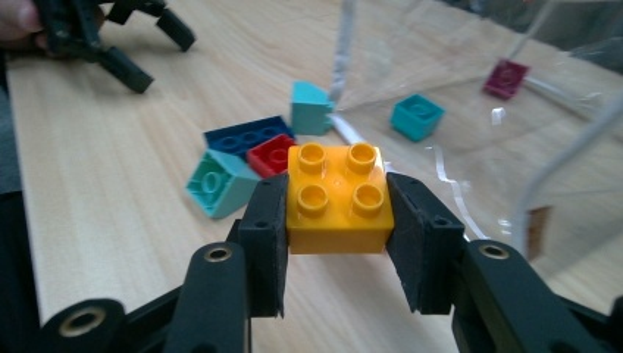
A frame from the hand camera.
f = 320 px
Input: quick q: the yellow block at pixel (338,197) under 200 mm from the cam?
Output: yes
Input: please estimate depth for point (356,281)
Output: 182 mm from the camera.
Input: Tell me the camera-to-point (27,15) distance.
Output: Around 250 mm.
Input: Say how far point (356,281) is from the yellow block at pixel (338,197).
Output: The distance is about 96 mm.
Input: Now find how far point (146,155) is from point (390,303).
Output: Straight line: 199 mm.
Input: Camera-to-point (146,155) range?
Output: I'd estimate 240 mm.
